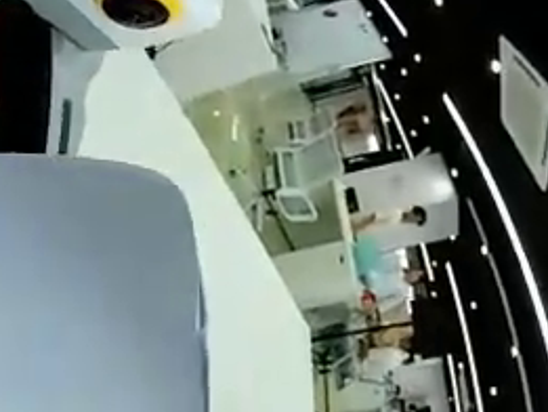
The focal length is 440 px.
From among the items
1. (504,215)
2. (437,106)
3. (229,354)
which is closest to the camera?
(229,354)

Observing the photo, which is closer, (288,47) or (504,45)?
(288,47)

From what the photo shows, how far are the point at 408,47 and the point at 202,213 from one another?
5.533 m

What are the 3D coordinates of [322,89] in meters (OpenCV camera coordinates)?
(0.642, -1.498, 5.539)

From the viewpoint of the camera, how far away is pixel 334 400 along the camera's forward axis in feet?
14.765

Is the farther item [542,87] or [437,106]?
[437,106]

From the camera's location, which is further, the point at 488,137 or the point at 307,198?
the point at 488,137

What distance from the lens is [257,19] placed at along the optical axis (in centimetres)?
193.1

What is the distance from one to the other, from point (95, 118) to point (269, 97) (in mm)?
4567

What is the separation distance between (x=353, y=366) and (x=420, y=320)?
0.818 m

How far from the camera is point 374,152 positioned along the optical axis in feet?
17.425

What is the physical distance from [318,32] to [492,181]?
111.64 inches

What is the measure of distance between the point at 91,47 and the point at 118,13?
0.039 metres

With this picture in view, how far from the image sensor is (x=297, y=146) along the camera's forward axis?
12.454ft

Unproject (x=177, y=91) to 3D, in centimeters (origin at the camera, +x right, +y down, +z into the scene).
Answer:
(-47.6, -59.1, 216.7)

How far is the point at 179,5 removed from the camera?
12.8cm

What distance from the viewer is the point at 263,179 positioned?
387.4cm

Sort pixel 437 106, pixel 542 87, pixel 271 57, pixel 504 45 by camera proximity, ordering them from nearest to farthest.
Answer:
pixel 271 57 → pixel 542 87 → pixel 504 45 → pixel 437 106

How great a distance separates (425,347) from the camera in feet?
12.983

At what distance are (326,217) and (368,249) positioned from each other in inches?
24.98

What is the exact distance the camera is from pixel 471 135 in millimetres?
4735

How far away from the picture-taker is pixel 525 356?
14.398 feet

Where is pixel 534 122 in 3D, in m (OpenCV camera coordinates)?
(2.038, -0.690, 2.977)
